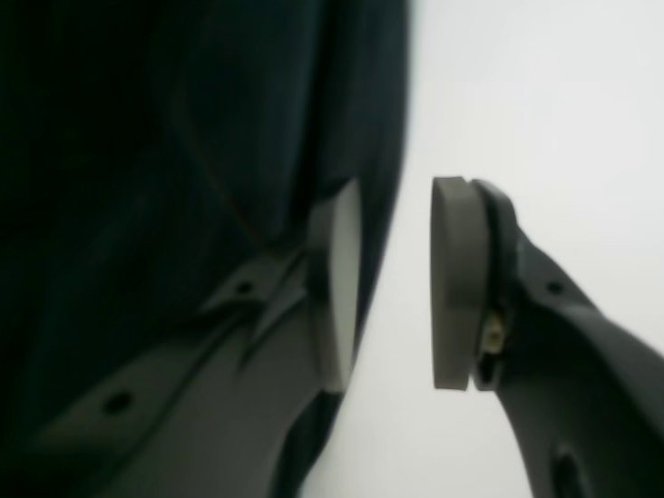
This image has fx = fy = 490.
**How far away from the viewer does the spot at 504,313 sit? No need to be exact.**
0.09 m.

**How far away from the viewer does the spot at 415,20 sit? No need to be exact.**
0.14 m.

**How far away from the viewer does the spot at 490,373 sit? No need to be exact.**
0.09 m.

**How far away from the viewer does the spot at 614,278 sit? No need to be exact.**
0.13 m.

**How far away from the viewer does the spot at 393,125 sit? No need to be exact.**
0.15 m.

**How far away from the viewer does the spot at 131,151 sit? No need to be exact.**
0.17 m.

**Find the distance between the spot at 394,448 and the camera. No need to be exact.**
0.15 m.

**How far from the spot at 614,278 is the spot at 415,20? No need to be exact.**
0.10 m.

